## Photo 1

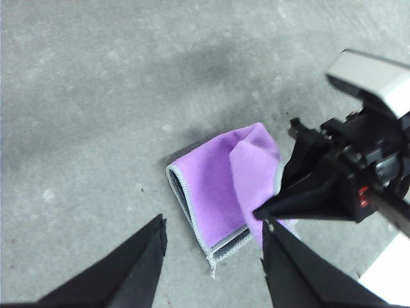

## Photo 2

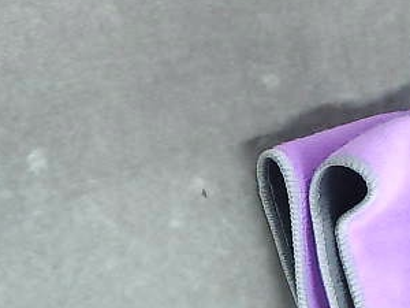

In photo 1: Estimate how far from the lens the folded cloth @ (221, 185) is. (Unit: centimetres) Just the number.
31.4
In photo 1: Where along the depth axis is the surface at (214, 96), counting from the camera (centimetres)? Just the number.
34.5
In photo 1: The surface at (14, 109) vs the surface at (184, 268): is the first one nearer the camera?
Yes
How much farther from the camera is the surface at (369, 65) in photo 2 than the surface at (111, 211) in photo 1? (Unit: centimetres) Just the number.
7.6
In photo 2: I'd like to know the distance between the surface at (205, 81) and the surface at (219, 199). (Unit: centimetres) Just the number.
6.0
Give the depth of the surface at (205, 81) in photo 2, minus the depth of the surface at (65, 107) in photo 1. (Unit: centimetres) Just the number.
4.5
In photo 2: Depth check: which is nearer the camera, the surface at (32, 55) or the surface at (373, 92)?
surface at (32, 55)
